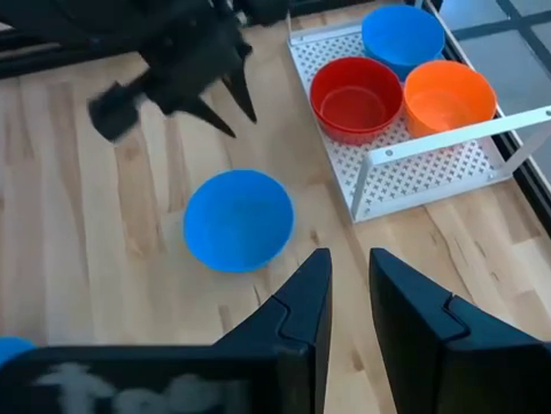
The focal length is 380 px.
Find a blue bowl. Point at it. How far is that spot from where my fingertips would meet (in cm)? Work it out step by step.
Where the fingertips would meet: at (358, 268), depth ≈ 10.9 cm
Blue bowl: at (239, 213), depth ≈ 45.6 cm
Ahead = object depth − fingertip depth = 45.6 − 10.9 = 34.7 cm
Right of the fingertips ≈ -11.1 cm
Down from the fingertips ≈ -0.8 cm
Straight-line distance = √(ahead² + right² + down²) = √(34.7² + (-11.1)² + (-0.8)²) = 36.4 cm
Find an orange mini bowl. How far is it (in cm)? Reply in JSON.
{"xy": [448, 91], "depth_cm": 52.2}
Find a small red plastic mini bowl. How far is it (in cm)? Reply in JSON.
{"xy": [356, 97], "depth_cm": 52.1}
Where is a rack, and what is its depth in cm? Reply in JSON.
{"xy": [400, 173], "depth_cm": 48.6}
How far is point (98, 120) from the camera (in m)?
0.281
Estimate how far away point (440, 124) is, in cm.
51.3
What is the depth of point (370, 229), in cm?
45.5
